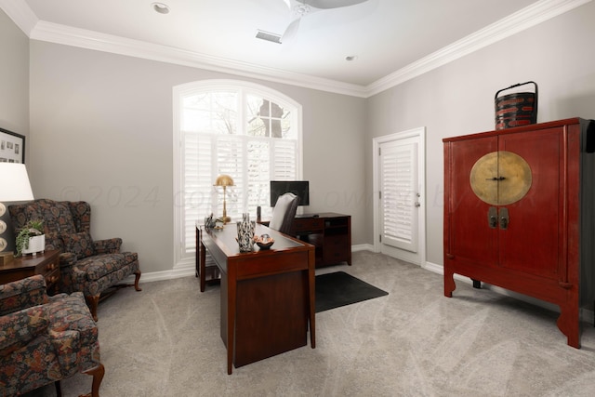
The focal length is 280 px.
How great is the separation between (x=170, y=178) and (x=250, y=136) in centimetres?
134

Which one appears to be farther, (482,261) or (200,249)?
(200,249)

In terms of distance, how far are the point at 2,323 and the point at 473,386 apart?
2.62 metres

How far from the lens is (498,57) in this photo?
3287mm

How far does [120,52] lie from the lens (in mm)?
3557

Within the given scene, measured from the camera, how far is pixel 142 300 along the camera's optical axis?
3135 millimetres

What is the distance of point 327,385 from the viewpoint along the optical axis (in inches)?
70.4

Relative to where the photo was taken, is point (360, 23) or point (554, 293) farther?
point (360, 23)

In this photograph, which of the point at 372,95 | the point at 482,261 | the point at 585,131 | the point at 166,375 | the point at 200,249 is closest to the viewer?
the point at 166,375

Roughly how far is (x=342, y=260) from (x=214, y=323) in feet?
8.00

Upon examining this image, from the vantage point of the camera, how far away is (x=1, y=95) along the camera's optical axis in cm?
264

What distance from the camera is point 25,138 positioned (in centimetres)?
309

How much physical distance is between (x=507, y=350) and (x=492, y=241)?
3.35 ft

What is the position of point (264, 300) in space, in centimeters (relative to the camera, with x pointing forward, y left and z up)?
(203, 24, -75)

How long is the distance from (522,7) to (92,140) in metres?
5.11

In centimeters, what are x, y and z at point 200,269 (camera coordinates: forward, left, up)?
(346, 121, -88)

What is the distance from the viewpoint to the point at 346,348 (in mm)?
2193

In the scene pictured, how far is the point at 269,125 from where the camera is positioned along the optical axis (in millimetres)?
4625

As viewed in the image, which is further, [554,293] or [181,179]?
[181,179]

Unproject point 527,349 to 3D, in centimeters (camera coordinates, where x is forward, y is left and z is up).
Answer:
(217, -179, -117)

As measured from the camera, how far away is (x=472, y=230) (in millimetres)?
2943

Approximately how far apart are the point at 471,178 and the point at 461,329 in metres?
1.49

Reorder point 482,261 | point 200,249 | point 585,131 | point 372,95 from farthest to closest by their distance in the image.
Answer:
point 372,95, point 200,249, point 482,261, point 585,131
